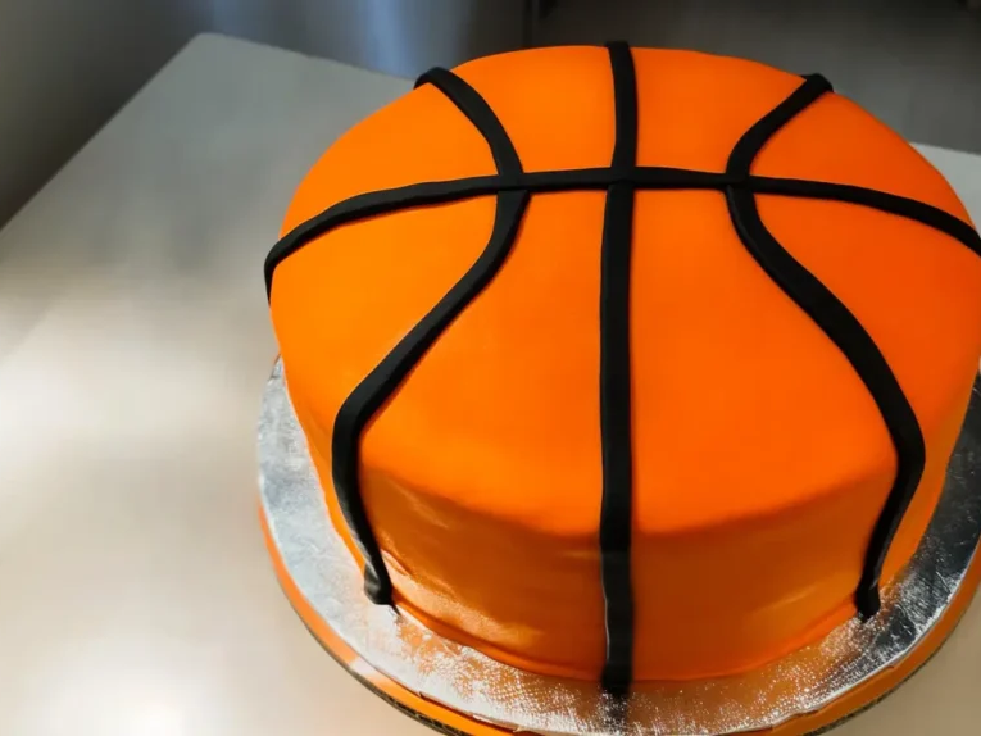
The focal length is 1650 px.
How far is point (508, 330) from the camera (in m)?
0.496
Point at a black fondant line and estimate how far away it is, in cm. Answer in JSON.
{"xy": [602, 182], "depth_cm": 52.6}
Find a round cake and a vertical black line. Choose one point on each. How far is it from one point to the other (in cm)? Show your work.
Round cake: pixel (628, 354), depth ~ 48.8 cm
Vertical black line: pixel (614, 385), depth ~ 48.0 cm
Offset across the image ~ 1.0 cm
Depth offset = 48.8 - 48.0 = 0.8 cm
Straight-line distance = sqrt(offset across the image**2 + depth offset**2) = sqrt(1.0**2 + 0.8**2) = 1.3 cm
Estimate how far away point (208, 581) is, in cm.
58.5
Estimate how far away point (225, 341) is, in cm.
66.3
